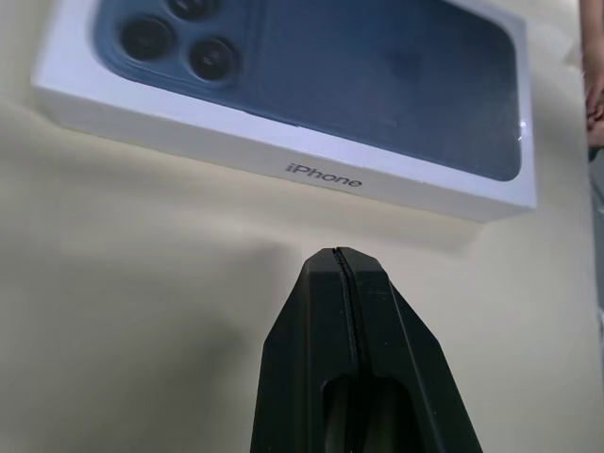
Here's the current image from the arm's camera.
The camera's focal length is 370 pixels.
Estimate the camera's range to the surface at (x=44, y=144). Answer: I'd estimate 0.098 m.
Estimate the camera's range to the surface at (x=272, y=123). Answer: I'd estimate 0.103 m.
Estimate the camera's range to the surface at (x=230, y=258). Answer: I'd estimate 0.108 m.
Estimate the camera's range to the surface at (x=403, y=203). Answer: I'd estimate 0.136 m.
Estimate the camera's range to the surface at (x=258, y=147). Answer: I'd estimate 0.105 m.
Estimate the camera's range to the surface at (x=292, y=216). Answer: I'd estimate 0.119 m.
